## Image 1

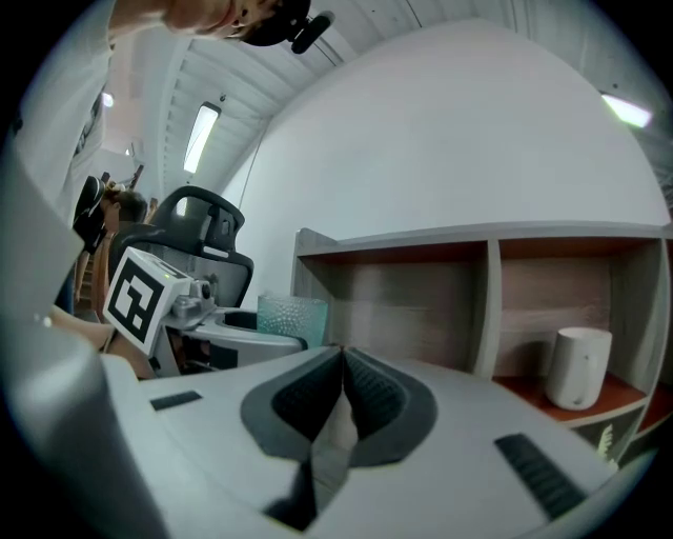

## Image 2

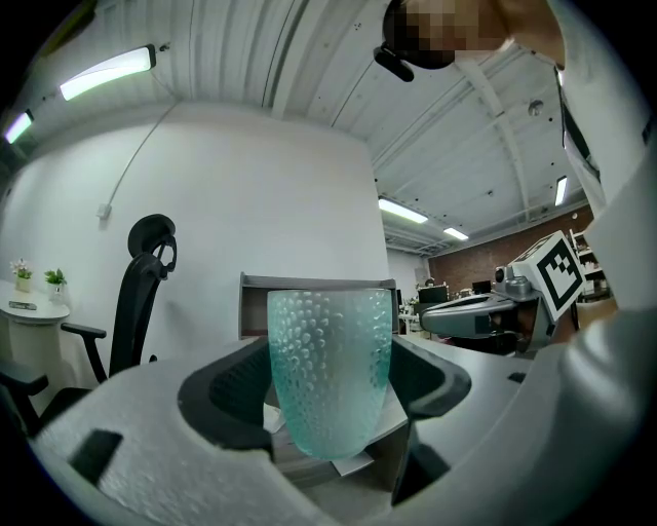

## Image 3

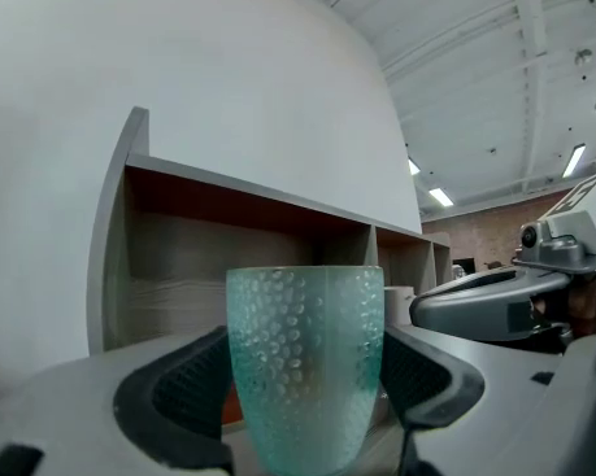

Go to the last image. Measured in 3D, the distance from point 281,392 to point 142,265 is 22.8 centimetres.
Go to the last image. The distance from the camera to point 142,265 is 20.7 centimetres.
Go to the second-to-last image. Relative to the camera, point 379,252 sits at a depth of 114.6 centimetres.
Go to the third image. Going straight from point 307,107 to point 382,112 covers 56.7 centimetres.
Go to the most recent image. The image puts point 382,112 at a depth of 78.6 centimetres.
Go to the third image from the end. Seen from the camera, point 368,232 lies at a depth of 37.4 centimetres.
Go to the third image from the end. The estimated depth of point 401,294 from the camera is 30.5 centimetres.
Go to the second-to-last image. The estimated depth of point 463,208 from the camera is 272.2 centimetres.
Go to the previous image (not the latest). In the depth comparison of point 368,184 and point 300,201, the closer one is point 300,201.
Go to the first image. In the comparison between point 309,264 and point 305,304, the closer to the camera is point 305,304.
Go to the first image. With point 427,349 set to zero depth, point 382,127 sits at 13.4 centimetres.
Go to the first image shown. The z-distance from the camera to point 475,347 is 16.3 centimetres.
